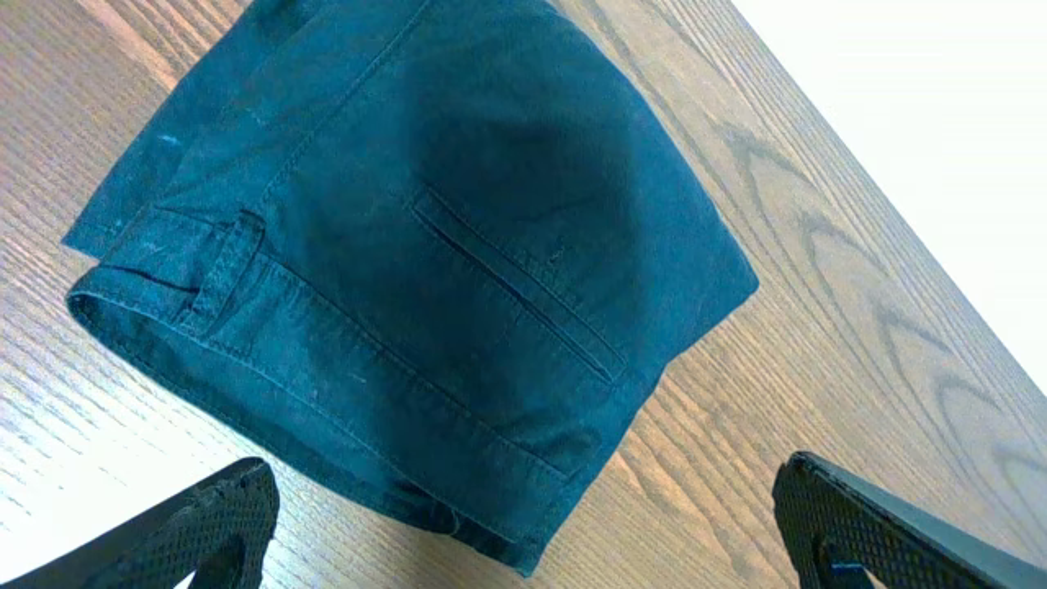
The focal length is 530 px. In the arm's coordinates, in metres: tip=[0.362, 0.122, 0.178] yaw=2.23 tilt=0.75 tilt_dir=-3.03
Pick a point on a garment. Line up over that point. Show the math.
Garment: pixel (404, 236)
Where the gripper would land: (367, 424)
Error right in the image ≈ 0.007 m
Error up in the image ≈ 0.081 m
Image right, in the arm's axes = (cos(yaw), sin(yaw)) = (cos(2.23), sin(2.23)) = (-0.612, 0.790)
Image up, in the arm's axes = (-sin(yaw), cos(yaw)) = (-0.790, -0.612)
Move = error right * image right + error up * image up = 0.007 * (-0.612, 0.790) + 0.081 * (-0.790, -0.612) = (-0.068, -0.044) m
Target = tip + move = (0.362, 0.122) + (-0.068, -0.044) = (0.294, 0.078) m
Length of the move = sqrt((-0.068)^2 + (-0.044)^2) = 0.081 m
Already lined up (within 0.02 m)? 0.081 >= 0.02, so no
